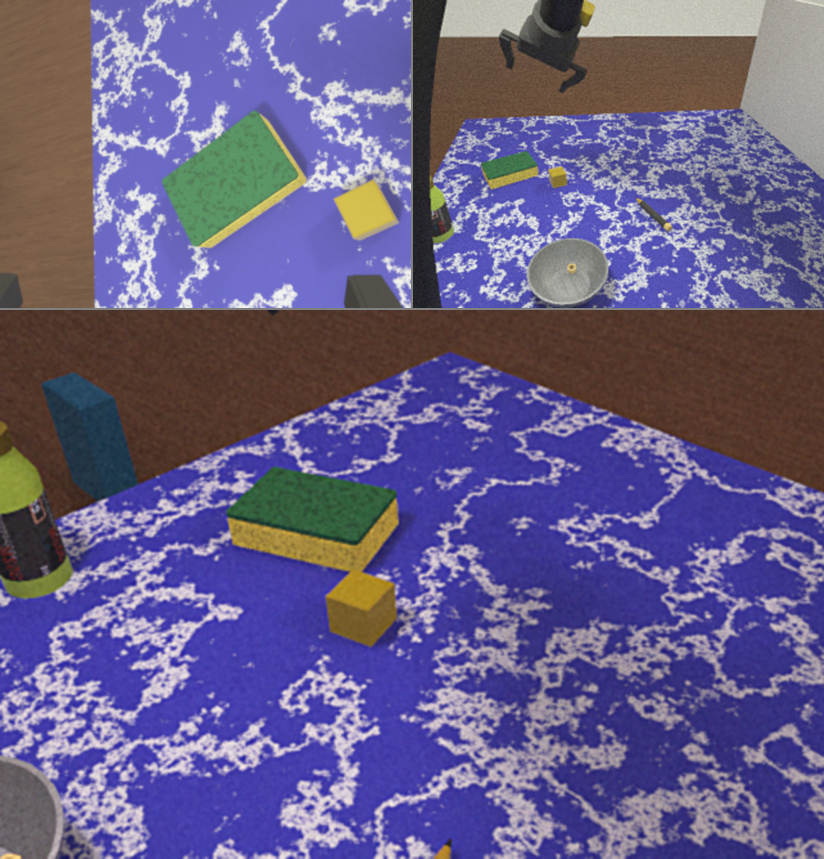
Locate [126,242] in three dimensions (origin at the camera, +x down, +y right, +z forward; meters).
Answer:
(0.087, -0.078, 0.432)

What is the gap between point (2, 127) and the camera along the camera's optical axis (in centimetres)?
157.1

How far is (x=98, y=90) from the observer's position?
0.50 meters

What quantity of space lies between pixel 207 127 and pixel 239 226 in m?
0.10

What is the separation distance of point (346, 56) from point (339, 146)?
0.260 ft

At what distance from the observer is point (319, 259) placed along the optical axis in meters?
0.34

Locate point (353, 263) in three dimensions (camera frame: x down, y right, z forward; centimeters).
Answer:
(8.4, 11.4, 32.7)

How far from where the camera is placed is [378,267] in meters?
0.32

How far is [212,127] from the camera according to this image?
1.361 feet

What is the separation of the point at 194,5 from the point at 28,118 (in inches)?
47.77

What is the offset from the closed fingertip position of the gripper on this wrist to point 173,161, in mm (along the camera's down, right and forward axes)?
(-27, -26, 315)

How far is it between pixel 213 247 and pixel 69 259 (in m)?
1.02

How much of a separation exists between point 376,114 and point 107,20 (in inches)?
12.95

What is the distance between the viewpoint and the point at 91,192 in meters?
1.31

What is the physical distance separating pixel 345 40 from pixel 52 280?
1.20 metres

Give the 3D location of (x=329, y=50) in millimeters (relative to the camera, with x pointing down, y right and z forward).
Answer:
(-90, 108, 375)

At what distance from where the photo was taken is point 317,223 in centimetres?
34.7

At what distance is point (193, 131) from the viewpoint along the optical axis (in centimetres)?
42.3

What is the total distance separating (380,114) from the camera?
343 mm
